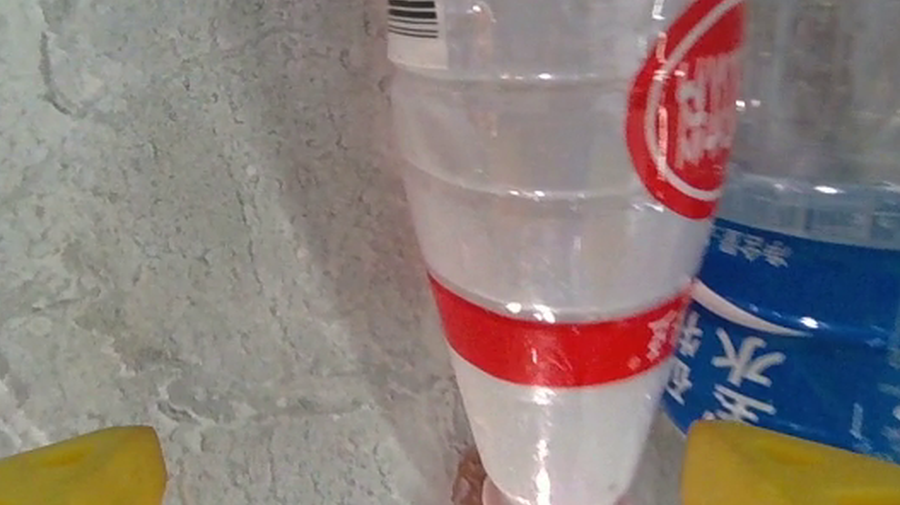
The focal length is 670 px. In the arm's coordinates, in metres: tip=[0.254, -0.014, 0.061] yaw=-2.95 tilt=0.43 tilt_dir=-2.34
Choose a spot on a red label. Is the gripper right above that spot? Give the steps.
Red label: pixel (680, 123)
Going straight down, the gripper lands at: (334, 335)
Error right in the picture ≈ 0.037 m
Error up in the picture ≈ 0.047 m
Picture right, in the arm's axes = (cos(yaw), sin(yaw)) = (cos(-2.95), sin(-2.95)) = (-0.982, -0.190)
Picture up, in the arm's axes = (-sin(yaw), cos(yaw)) = (0.190, -0.982)
Move = error right × picture right + error up × picture up = 0.037 × (-0.982, -0.190) + 0.047 × (0.190, -0.982) = (-0.027, -0.053) m
Target = tip + move = (0.254, -0.014) + (-0.027, -0.053) = (0.227, -0.067) m
Length of the move = √((-0.027)² + (-0.053)²) = 0.059 m
Lined up (within 0.02 m)? 0.059 ≥ 0.02, so no
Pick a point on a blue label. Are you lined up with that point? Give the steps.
Blue label: pixel (813, 340)
Going straight down, the gripper lands at: (334, 335)
Error right in the picture ≈ 0.067 m
Error up in the picture ≈ 0.010 m
Picture right, in the arm's axes = (cos(yaw), sin(yaw)) = (cos(-2.95), sin(-2.95)) = (-0.982, -0.190)
Picture up, in the arm's axes = (-sin(yaw), cos(yaw)) = (0.190, -0.982)
Move = error right × picture right + error up × picture up = 0.067 × (-0.982, -0.190) + 0.010 × (0.190, -0.982) = (-0.064, -0.023) m
Target = tip + move = (0.254, -0.014) + (-0.064, -0.023) = (0.190, -0.037) m
Length of the move = √((-0.064)² + (-0.023)²) = 0.068 m
Lined up (within 0.02 m)? 0.068 ≥ 0.02, so no
